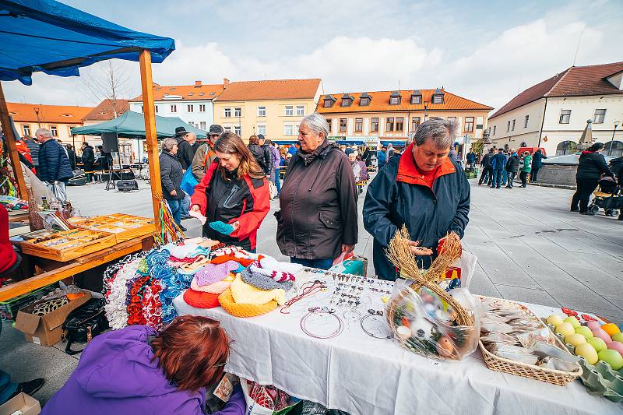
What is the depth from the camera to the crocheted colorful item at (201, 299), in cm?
162.5
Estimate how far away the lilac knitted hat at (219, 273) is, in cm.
176.2
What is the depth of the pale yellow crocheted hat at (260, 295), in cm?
156.5
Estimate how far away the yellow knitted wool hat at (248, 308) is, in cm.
147.5
